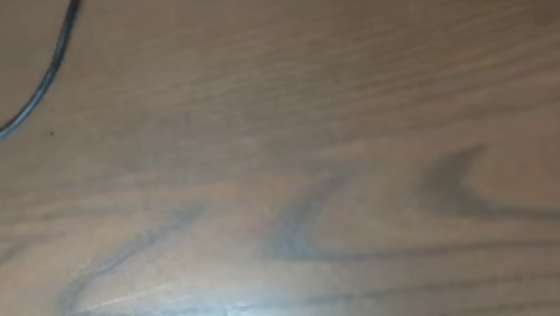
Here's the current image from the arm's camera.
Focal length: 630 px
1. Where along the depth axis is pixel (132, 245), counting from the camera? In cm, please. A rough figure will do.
37 cm
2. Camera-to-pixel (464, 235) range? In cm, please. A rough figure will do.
37 cm
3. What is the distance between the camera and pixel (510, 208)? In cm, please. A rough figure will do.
37 cm
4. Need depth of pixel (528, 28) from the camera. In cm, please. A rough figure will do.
37 cm
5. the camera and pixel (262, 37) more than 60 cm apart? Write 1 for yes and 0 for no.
0
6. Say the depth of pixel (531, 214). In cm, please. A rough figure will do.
37 cm
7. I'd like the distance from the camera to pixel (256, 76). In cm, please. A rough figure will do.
37 cm
